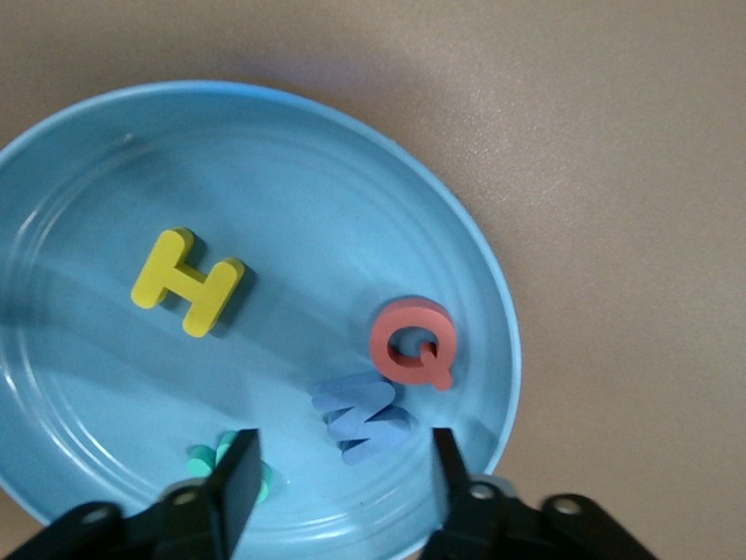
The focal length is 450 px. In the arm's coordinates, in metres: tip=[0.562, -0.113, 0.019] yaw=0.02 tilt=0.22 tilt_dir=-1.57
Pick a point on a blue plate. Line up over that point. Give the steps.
Blue plate: at (286, 187)
Going straight down, the gripper lands at: (347, 423)
Error right in the image ≈ -0.017 m
Error up in the image ≈ 0.091 m
Image right, in the arm's axes = (cos(yaw), sin(yaw)) = (cos(0.02), sin(0.02)) = (1.000, 0.020)
Image up, in the arm's axes = (-sin(yaw), cos(yaw)) = (-0.020, 1.000)
Move = error right × image right + error up × image up = -0.017 × (1.000, 0.020) + 0.091 × (-0.020, 1.000) = (-0.019, 0.091) m
New position = tip + move = (0.562, -0.113) + (-0.019, 0.091) = (0.543, -0.022) m
Distance to move = √((-0.019)² + 0.091²) = 0.093 m
Lined up before moving (within 0.02 m)? 0.093 ≥ 0.02, so no
